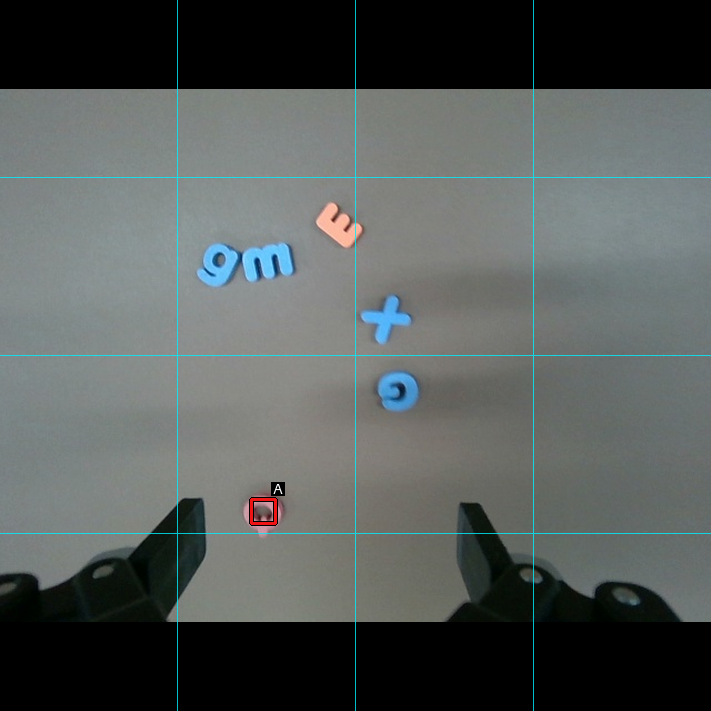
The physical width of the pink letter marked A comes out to 3.4 cm.
